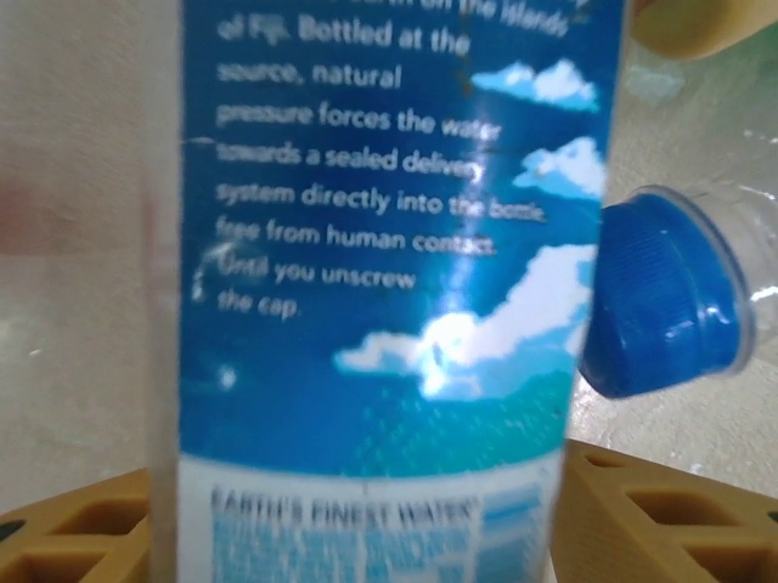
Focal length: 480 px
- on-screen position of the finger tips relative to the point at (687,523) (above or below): above
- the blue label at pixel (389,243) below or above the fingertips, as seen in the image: above
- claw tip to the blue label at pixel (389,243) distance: 7 cm
